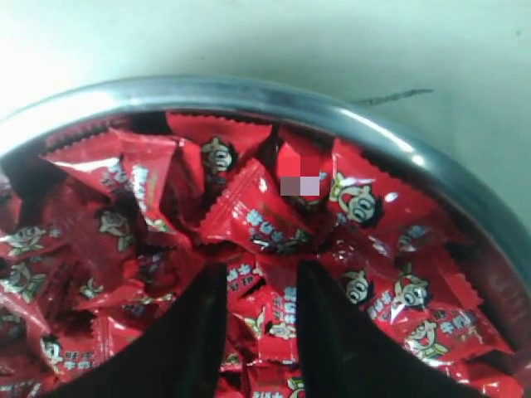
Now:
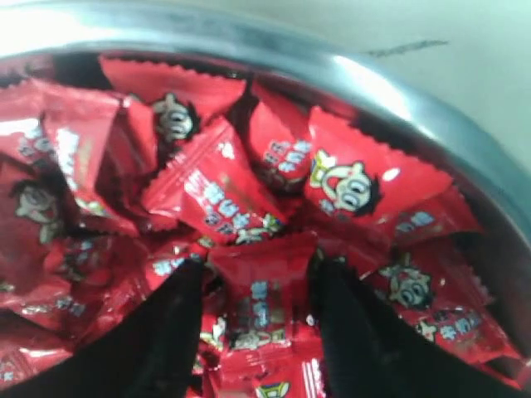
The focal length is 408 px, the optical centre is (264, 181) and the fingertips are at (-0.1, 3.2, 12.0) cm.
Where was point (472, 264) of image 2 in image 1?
[464, 271]
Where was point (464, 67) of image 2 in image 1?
[449, 111]
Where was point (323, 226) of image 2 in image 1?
[340, 237]
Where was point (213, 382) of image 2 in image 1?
[250, 375]
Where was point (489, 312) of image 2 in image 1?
[481, 311]
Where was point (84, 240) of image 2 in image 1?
[154, 255]
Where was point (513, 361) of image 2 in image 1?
[505, 355]
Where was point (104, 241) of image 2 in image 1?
[169, 254]
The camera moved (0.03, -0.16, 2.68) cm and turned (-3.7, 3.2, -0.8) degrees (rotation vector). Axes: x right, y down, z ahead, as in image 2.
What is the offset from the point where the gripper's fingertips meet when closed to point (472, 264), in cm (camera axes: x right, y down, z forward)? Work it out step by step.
Match in image 1: (464, 271)
Lens distortion: small
Corrected for the turn = (464, 271) rotated by (3.7, -3.2, 0.8) degrees = (433, 244)
Shift in x = 433 - 472 = -39 px
Pixels from centre = 433 - 264 = 169 px
Depth = (focal length * move right - pixels from centre * move ahead) / shift = (408 * 0.03 - 169 * 2.68) / (-39) = (12.24 - 452.92) / (-39) = -440.68 / (-39) = 11.3 cm
Right of the camera = (x - centre x) * depth / focal length = (472 - 264) * 11.3 / 408 = 5.8 cm
Down from the camera = (y - centre y) * depth / focal length = (264 - 181) * 11.3 / 408 = 2.3 cm
From the fingertips = (right, down, depth) - fingertips = (5.8, 2.3, 11.3) - (-0.1, 3.2, 12.0) = (5.9, -0.9, -0.7) cm
Would the fingertips close on that exact spot? no
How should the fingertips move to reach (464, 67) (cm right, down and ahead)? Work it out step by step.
Match in image 1: (449, 111)
Lens distortion: small
Corrected for the turn = (449, 111) rotated by (3.7, -3.2, 0.8) degrees = (425, 88)
Shift in x = 425 - 464 = -39 px
Pixels from centre = 425 - 264 = 161 px
Depth = (focal length * move right - pixels from centre * move ahead) / shift = (408 * 0.03 - 161 * 2.68) / (-39) = (12.24 - 431.48) / (-39) = -419.24 / (-39) = 10.7 cm
Right of the camera = (x - centre x) * depth / focal length = (464 - 264) * 10.7 / 408 = 5.2 cm
Down from the camera = (y - centre y) * depth / focal length = (67 - 181) * 10.7 / 408 = -3.0 cm
From the fingertips = (right, down, depth) - fingertips = (5.2, -3.0, 10.7) - (-0.1, 3.2, 12.0) = (5.3, -6.2, -1.3) cm
Would the fingertips close on that exact spot? no
